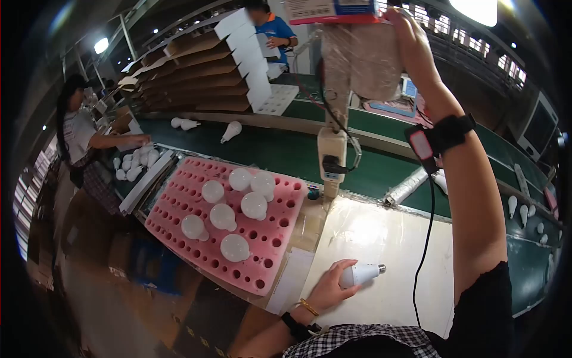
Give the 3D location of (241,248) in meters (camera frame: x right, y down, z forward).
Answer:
(-0.118, 0.157, 0.390)

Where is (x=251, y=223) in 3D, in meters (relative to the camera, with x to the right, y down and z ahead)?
(-0.115, 0.125, 0.502)

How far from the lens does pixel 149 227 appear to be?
50.3 centimetres

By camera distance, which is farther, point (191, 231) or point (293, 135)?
point (293, 135)

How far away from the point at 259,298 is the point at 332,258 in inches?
8.76

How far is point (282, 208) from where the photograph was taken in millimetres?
525

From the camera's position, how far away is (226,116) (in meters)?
0.842

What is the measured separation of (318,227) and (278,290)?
0.685 feet

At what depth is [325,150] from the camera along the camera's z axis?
34.9 centimetres

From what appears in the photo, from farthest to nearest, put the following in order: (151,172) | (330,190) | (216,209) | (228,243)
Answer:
1. (151,172)
2. (330,190)
3. (216,209)
4. (228,243)

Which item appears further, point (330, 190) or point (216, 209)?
point (330, 190)

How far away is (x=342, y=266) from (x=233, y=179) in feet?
1.197

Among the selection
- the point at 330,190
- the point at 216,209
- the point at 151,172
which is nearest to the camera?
the point at 216,209

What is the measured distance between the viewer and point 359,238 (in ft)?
1.559

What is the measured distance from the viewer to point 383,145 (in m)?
0.629

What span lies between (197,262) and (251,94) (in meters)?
0.724

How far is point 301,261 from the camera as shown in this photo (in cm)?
45.7

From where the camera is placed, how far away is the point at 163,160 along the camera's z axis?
749 mm

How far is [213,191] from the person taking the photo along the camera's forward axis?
48.3 cm

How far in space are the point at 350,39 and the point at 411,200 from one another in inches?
21.60

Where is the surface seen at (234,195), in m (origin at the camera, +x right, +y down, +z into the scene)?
(-0.183, 0.050, 0.557)

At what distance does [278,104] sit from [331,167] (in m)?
0.649
